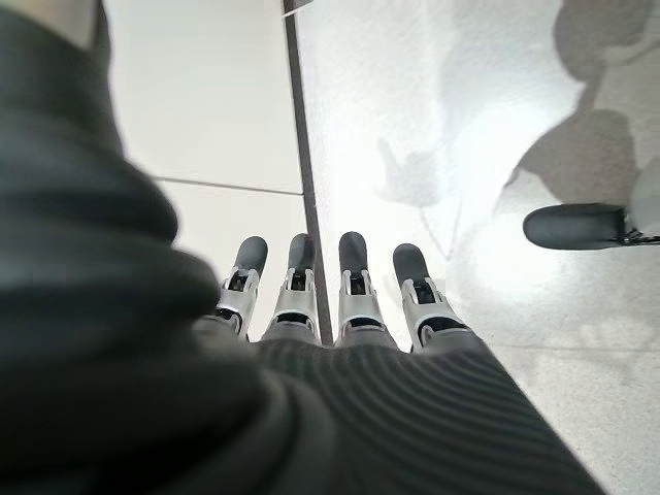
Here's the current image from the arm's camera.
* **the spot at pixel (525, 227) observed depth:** 44 cm
